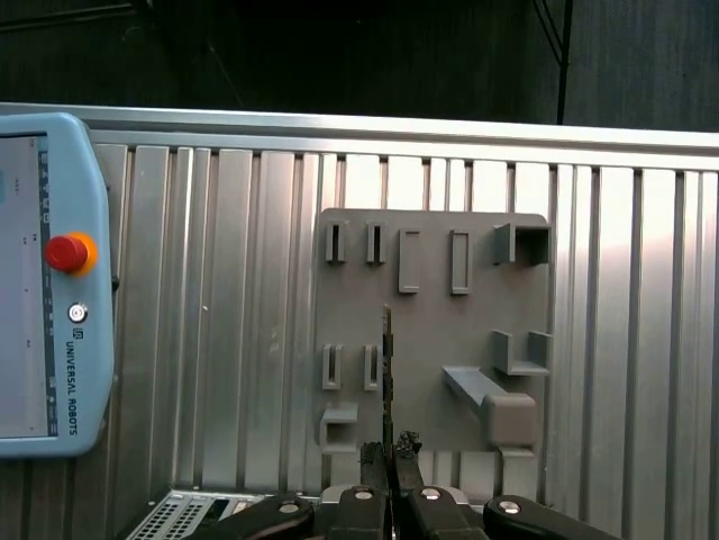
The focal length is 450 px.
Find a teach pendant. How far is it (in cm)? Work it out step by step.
Position in the image: (34, 338)
Edge pixels: (57, 113), (57, 457)
Apparent size = 457 - 113 = 344 px
Physical size ~ 29.1 cm
Depth = focal length * physical size / apparent size = 450 * 29.1 / 344 = 38.1 cm
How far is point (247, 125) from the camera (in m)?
0.414
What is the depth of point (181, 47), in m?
1.245
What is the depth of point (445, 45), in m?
1.233
